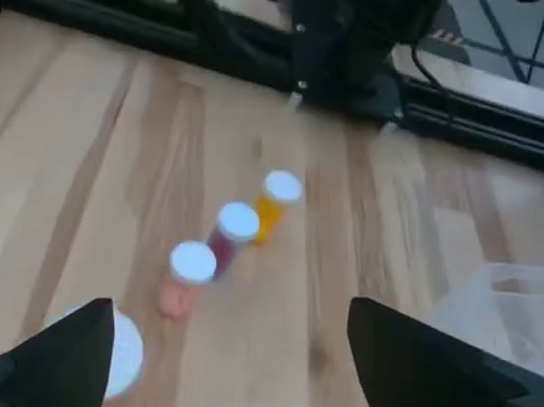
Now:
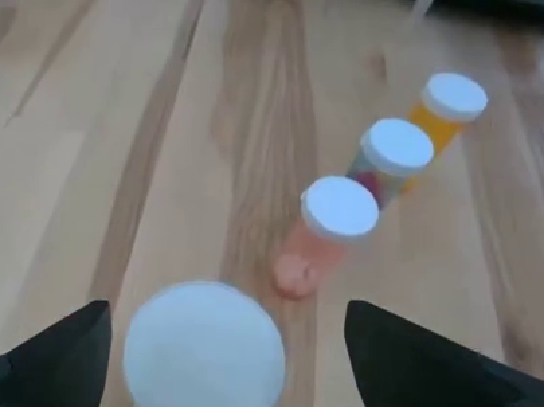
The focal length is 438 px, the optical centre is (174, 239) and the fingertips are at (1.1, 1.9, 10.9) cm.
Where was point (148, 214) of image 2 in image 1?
[73, 253]
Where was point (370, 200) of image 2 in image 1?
[213, 260]
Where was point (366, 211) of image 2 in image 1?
[209, 267]
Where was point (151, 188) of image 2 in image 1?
[77, 234]
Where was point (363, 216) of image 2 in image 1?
[206, 270]
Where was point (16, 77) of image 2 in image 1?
out of view
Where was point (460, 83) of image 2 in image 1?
[286, 180]
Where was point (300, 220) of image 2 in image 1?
[169, 270]
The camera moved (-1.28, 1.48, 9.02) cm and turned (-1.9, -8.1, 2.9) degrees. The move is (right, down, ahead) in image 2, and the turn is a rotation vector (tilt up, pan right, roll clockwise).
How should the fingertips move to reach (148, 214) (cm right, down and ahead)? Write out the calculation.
Match in image 1: (73, 253)
Lens distortion: small
Without the rotation = (73, 253) rotated by (1.9, 8.1, -2.9) degrees = (137, 242)
Shift in y = 242 - 214 = 28 px
Pixels from centre = 242 - 239 = 3 px
Depth = (focal length * move down - pixels from centre * move ahead) / shift = (438 * 1.48 - 3 * 9.02) / 28 = (648.24 - 27.06) / 28 = 621.18 / 28 = 22.2 cm
Right of the camera = (x - centre x) * depth / focal length = (148 - 174) * 22.2 / 438 = -1.3 cm
Down from the camera = (y - centre y) * depth / focal length = (214 - 239) * 22.2 / 438 = -1.3 cm
From the fingertips = (right, down, depth) - fingertips = (-1.3, -1.3, 22.2) - (1.1, 1.9, 10.9) = (-2.4, -3.2, 11.3) cm
Would the fingertips close on that exact spot? no
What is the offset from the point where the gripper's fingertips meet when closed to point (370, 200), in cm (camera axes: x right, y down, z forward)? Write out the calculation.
Match in image 1: (213, 260)
Lens distortion: small
Without the rotation = (213, 260) rotated by (1.9, 8.1, -2.9) degrees = (277, 242)
Shift in x = 277 - 370 = -93 px
Pixels from centre = 277 - 174 = 103 px
Depth = (focal length * move right - pixels from centre * move ahead) / shift = (438 * (-1.28) - 103 * 9.02) / (-93) = (-560.64 - 929.06) / (-93) = -1489.7 / (-93) = 16.0 cm
Right of the camera = (x - centre x) * depth / focal length = (370 - 174) * 16.0 / 438 = 7.2 cm
Down from the camera = (y - centre y) * depth / focal length = (200 - 239) * 16.0 / 438 = -1.4 cm
From the fingertips = (right, down, depth) - fingertips = (7.2, -1.4, 16.0) - (1.1, 1.9, 10.9) = (6.1, -3.3, 5.1) cm
Would the fingertips close on that exact spot? no
